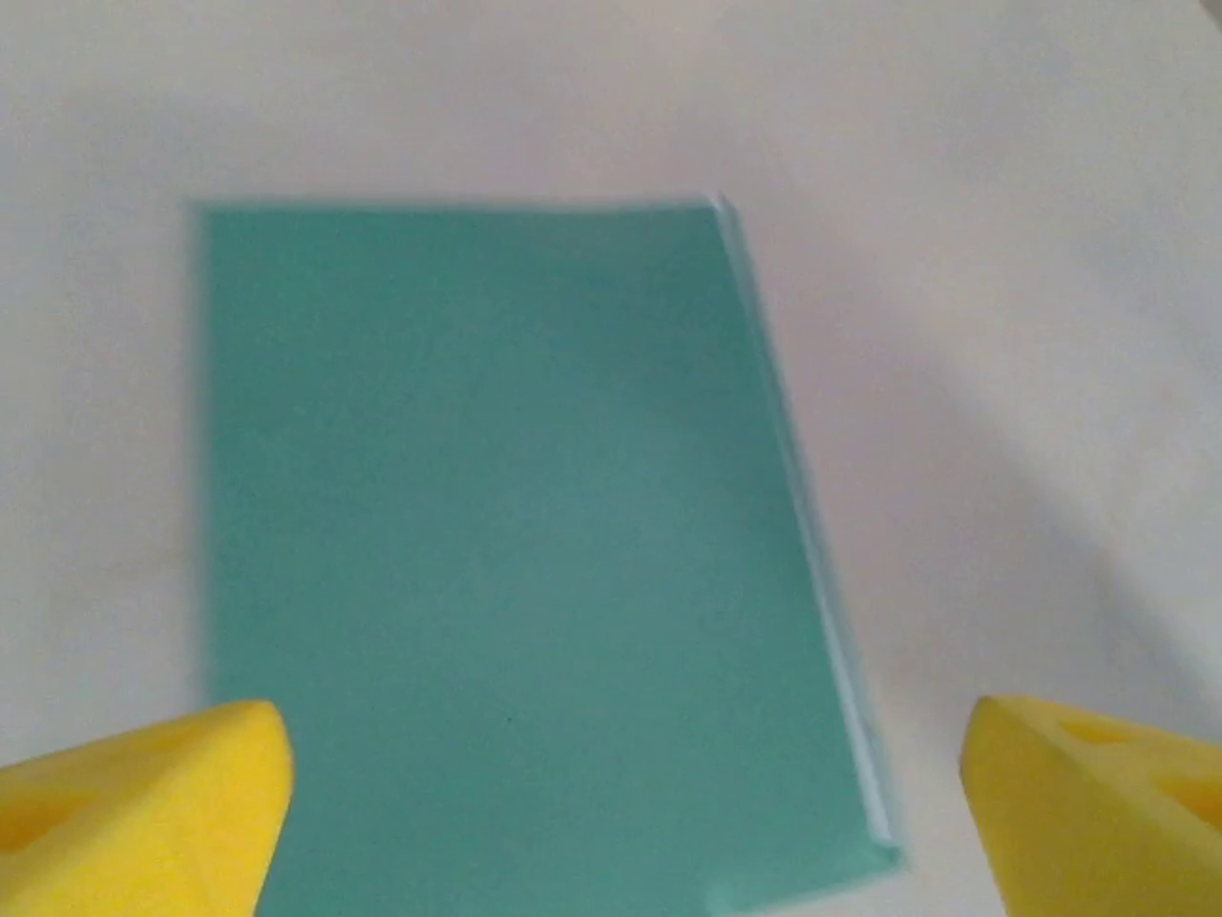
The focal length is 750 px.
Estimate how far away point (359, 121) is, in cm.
35.6
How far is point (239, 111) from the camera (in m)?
0.35
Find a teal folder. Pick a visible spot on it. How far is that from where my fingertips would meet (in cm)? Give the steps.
Where the fingertips would meet: at (624, 737), depth ≈ 9.4 cm
Teal folder: at (516, 572), depth ≈ 29.9 cm
Forward = object depth − fingertip depth = 29.9 − 9.4 = 20.5 cm
Right of the fingertips ≈ -3.9 cm
Down from the fingertips ≈ 1.1 cm
Distance = √(forward² + right² + down²) = √(20.5² + (-3.9)² + 1.1²) = 20.9 cm
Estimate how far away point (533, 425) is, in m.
0.32
